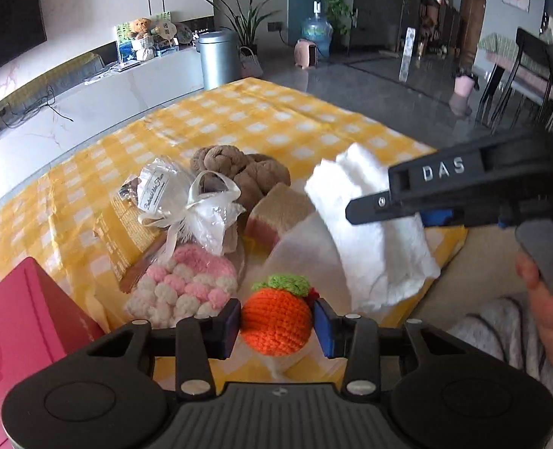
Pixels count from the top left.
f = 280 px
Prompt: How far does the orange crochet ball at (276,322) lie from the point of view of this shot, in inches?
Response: approximately 4.6in

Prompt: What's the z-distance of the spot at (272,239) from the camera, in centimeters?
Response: approximately 25.7cm

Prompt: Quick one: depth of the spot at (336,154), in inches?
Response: approximately 15.7in

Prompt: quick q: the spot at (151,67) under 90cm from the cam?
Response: nope

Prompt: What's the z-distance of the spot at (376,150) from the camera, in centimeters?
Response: approximately 41.0cm

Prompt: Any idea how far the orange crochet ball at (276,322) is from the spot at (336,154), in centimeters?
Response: approximately 32.8cm

